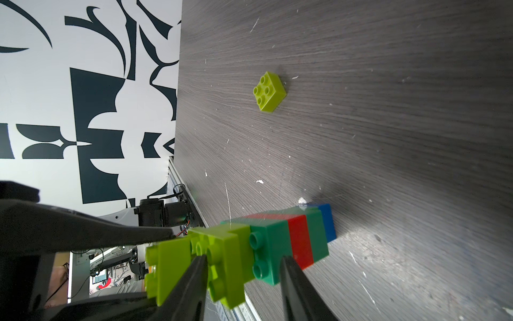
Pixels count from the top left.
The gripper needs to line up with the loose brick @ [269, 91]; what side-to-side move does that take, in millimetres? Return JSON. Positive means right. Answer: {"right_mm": 24}
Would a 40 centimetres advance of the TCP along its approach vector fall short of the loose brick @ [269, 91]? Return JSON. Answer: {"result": false}
